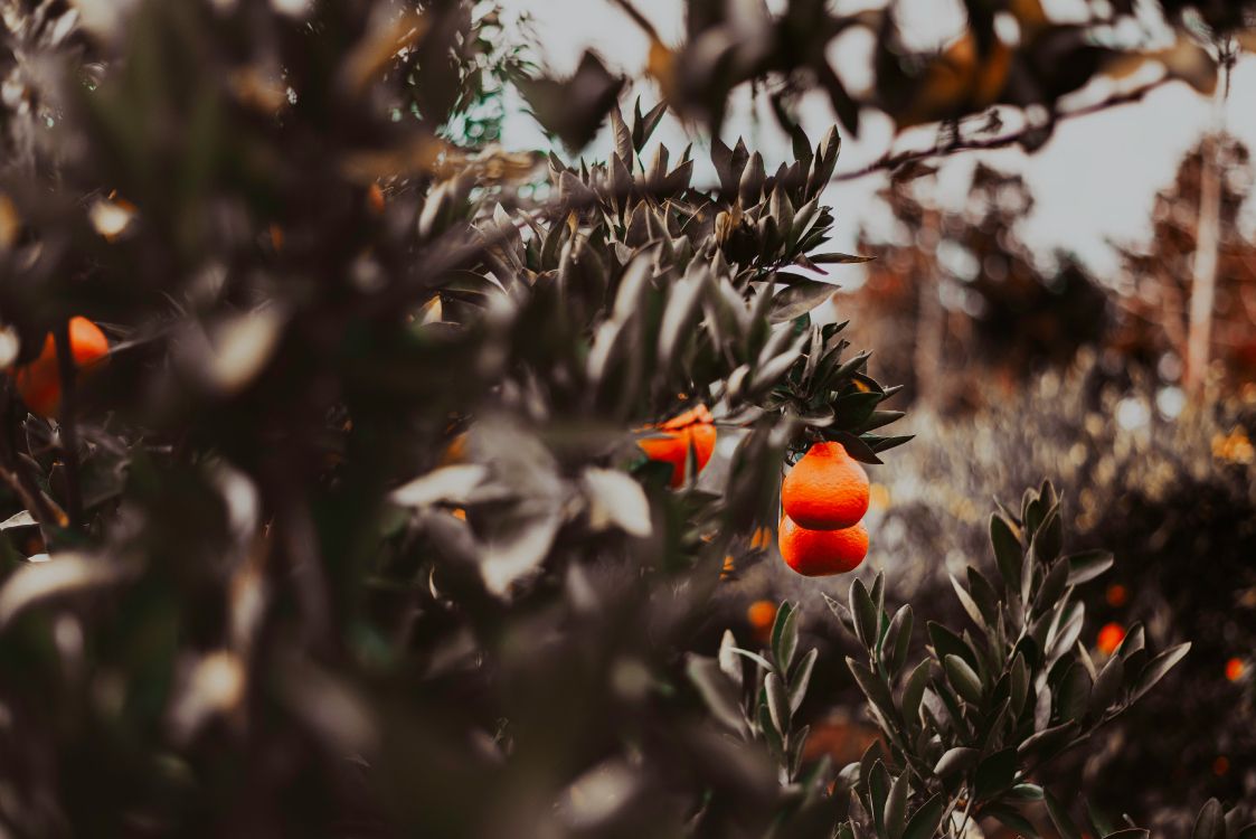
1. Looking at the woody stem at (68,423), how wide is it?
I'd estimate 10 mm.
2. How long is the orange fruit at (48,368) at its longest point?
Somewhere around 72 mm.
